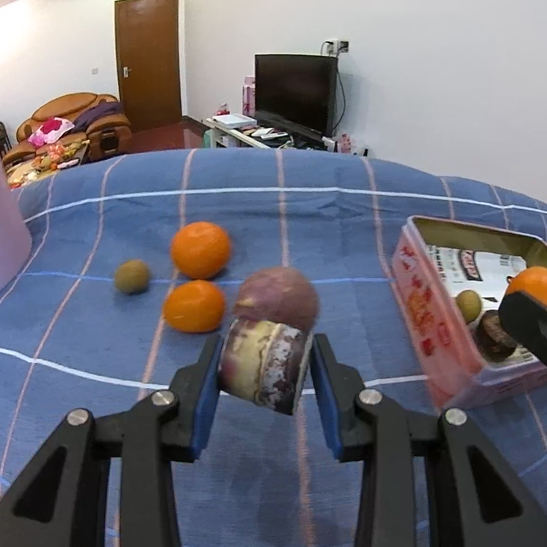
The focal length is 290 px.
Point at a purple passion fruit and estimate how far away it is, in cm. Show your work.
Position in the image: (277, 295)
Edge pixels: (239, 287), (319, 304)
Size in pixels = sqrt((319 - 239)**2 + (304 - 287)**2) = 82 px
Real size ~ 4.7 cm
Depth = focal length * real size / size in pixels = 290 * 4.7 / 82 = 16.6 cm
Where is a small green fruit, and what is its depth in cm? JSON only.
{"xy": [131, 276], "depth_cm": 20.1}
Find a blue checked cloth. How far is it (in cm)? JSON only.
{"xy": [37, 396], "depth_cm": 13.1}
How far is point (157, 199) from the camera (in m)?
0.26
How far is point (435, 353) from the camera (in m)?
0.16
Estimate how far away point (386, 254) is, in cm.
25.2
